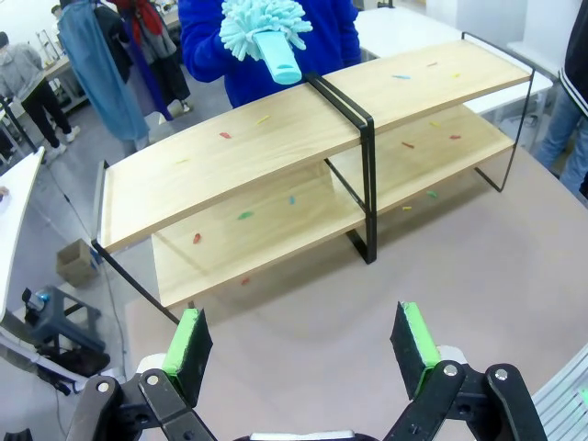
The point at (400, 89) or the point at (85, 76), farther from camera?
point at (85, 76)
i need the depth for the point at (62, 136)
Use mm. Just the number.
3370
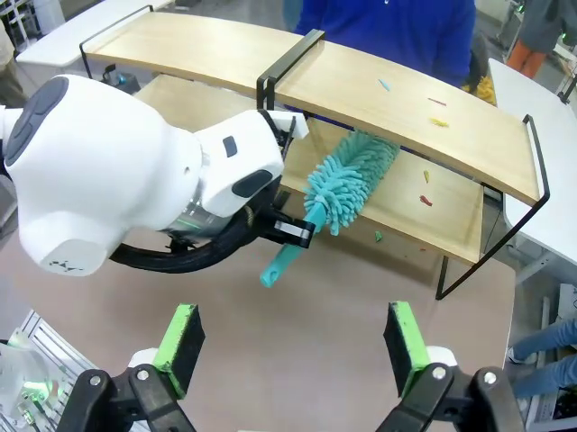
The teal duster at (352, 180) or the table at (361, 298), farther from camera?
table
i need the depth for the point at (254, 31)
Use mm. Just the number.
519
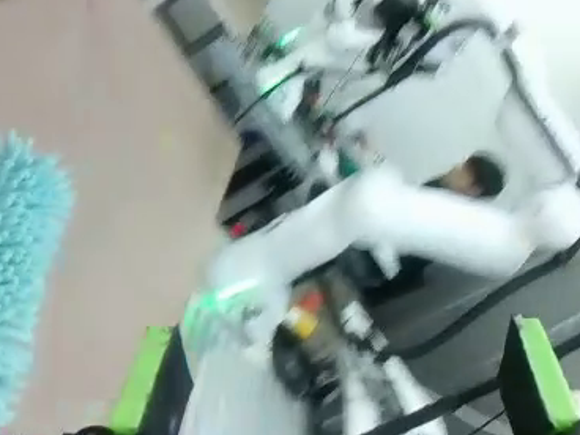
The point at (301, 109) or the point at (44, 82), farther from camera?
point at (301, 109)
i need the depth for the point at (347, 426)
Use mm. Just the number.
1106
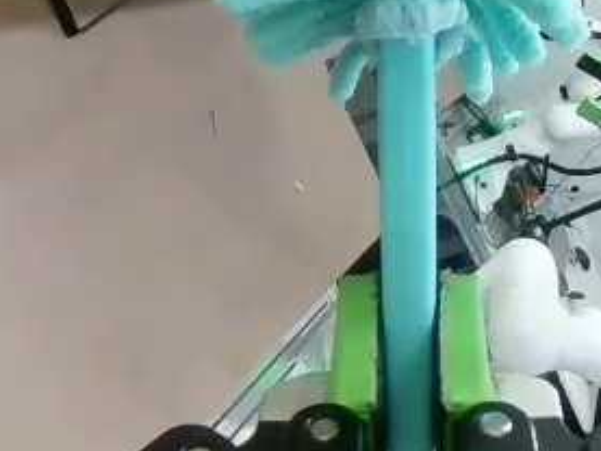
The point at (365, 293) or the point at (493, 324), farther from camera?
point at (493, 324)
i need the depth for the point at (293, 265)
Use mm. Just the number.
1064
